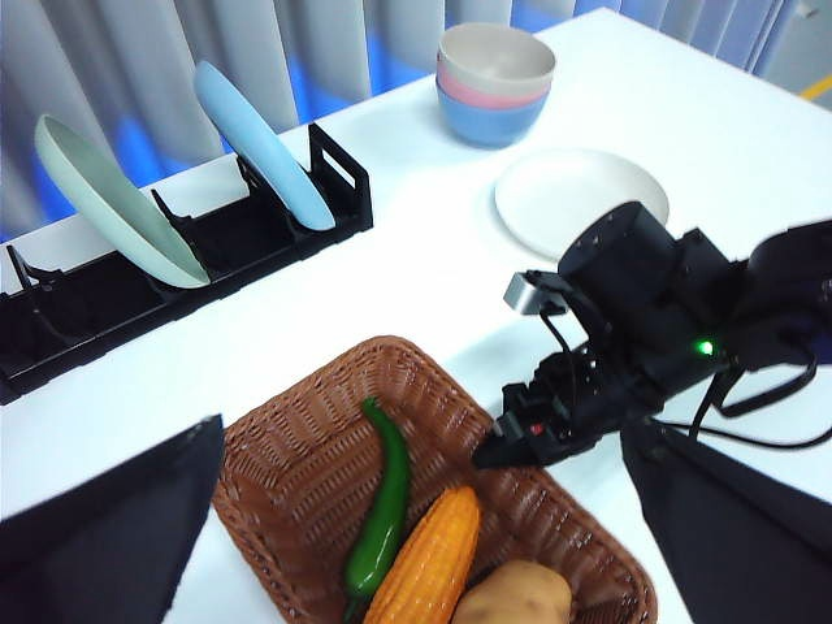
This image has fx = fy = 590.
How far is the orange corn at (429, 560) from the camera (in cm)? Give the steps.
Physical size ≈ 4.6 cm
Endpoints: (402, 548), (465, 577)
Size in pixels = sqrt((465 - 402)^2 + (577 - 548)^2) = 69 px
Distance = focal length * physical size / size in pixels = 590 * 4.6 / 69 = 39.3 cm
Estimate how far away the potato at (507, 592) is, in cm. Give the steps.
Physical size ≈ 6.7 cm
Endpoints: (467, 592), (570, 592)
Size in pixels = 570 - 467 = 103 px
Distance = focal length * physical size / size in pixels = 590 * 6.7 / 103 = 38.4 cm
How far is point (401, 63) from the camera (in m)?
0.909
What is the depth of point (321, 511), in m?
0.468
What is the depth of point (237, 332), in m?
0.596
